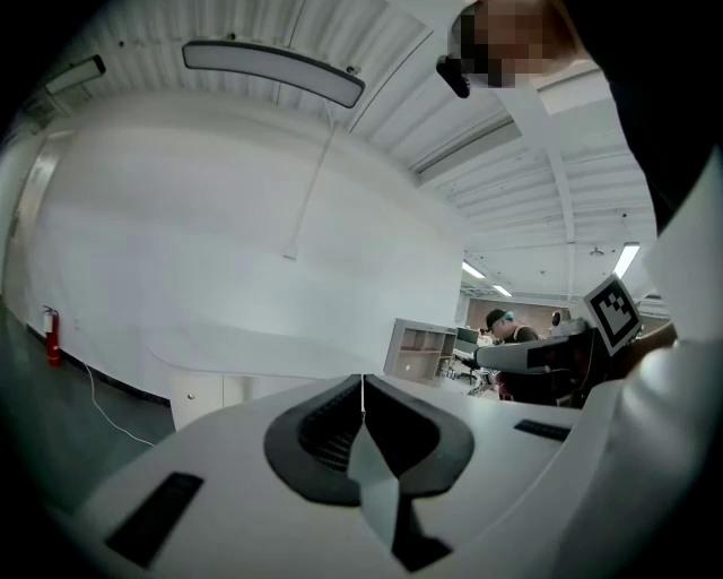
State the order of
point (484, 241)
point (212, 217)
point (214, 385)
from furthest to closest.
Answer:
point (484, 241) → point (212, 217) → point (214, 385)

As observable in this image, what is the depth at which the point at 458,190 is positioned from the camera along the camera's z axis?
1.576 meters

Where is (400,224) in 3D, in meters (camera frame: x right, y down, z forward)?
(0.344, -0.595, 1.461)

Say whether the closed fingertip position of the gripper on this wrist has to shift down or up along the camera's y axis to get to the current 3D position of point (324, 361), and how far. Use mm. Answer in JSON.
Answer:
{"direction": "down", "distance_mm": 338}

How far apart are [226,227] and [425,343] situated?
71.86 inches

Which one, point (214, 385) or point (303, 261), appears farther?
point (303, 261)

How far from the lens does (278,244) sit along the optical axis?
1.029 m

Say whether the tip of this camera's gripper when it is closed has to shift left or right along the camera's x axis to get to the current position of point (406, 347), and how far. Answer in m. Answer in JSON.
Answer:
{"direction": "right", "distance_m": 0.405}

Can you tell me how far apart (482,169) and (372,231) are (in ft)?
3.968

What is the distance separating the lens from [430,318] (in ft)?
5.550

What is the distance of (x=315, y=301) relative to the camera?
115.9 centimetres

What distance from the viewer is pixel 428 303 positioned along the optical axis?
1.665 m

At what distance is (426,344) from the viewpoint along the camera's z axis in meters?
1.577

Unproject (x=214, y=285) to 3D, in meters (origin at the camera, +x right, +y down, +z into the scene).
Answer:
(-0.910, -0.030, 0.855)

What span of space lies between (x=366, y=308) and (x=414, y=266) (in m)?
0.618

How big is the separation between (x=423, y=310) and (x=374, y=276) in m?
0.650

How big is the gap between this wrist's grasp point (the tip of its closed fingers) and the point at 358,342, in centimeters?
126.2

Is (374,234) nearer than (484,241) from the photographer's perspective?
Yes

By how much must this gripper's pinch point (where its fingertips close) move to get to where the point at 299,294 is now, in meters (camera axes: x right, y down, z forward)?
(-0.427, -0.025, 0.997)

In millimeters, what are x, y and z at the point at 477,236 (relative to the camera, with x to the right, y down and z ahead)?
(1781, -831, 2292)

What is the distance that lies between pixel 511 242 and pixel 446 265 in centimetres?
138.6

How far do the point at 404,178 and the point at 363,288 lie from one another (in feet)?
3.868

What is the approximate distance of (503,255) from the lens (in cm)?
245.6

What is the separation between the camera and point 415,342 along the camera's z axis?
1.593 m

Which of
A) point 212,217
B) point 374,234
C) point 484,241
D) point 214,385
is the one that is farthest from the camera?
point 484,241

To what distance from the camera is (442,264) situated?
174.5cm

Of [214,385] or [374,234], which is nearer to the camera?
[214,385]
